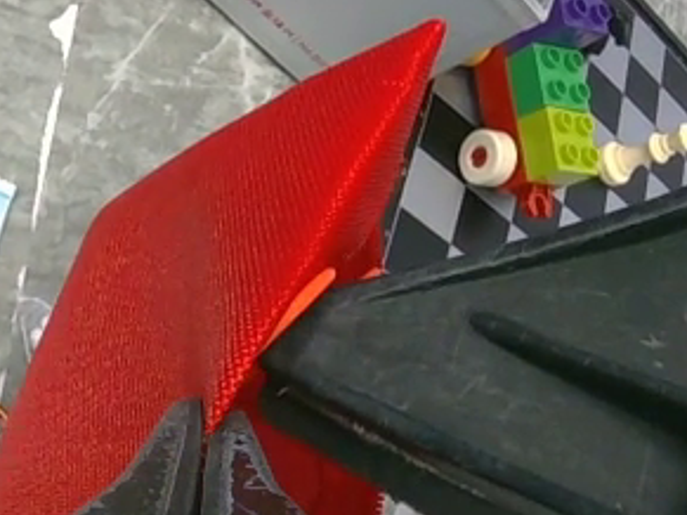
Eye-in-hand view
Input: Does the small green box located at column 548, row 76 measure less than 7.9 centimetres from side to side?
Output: Yes
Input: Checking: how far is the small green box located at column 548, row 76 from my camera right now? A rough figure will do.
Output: About 44 centimetres
